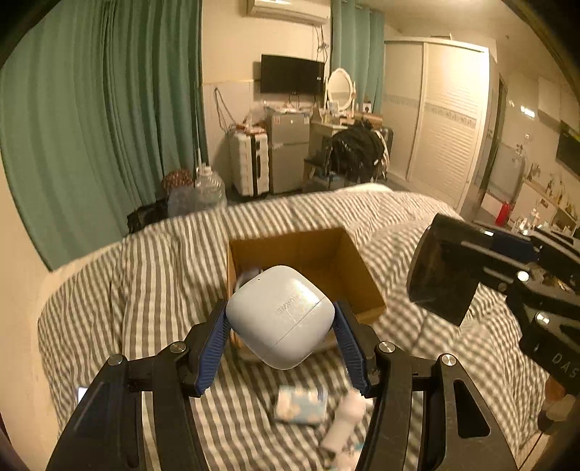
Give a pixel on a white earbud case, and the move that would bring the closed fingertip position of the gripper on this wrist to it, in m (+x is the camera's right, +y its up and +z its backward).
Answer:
(279, 315), offset (0.000, 0.003, 0.030)

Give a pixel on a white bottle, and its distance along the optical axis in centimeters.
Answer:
(344, 424), 22.3 centimeters

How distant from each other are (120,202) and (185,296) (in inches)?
72.72

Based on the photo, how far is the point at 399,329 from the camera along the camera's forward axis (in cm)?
31.9

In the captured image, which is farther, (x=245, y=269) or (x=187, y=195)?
(x=187, y=195)

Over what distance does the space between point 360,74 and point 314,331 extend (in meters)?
3.076

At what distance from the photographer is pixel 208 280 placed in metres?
0.408

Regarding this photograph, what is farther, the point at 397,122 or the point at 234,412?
the point at 397,122

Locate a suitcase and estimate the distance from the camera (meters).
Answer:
(250, 167), 1.865 meters

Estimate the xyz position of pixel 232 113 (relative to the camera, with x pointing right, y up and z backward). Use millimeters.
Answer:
(-473, 1304, -1873)

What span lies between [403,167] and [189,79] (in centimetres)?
271.3

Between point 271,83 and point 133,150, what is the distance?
1.502 metres

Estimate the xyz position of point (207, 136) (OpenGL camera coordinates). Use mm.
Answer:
(-725, 1090, -1933)

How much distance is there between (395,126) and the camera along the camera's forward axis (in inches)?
92.05

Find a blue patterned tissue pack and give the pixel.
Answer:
[301, 404]

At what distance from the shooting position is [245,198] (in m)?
2.084

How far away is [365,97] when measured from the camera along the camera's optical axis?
2249mm

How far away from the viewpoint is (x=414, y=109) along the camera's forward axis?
196.6 cm

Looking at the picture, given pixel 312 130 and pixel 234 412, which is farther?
pixel 312 130

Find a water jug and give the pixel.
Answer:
(208, 190)

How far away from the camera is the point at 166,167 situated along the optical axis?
6.546 ft

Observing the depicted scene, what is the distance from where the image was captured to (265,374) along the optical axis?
310mm

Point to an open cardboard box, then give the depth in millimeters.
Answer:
[326,254], 443 millimeters
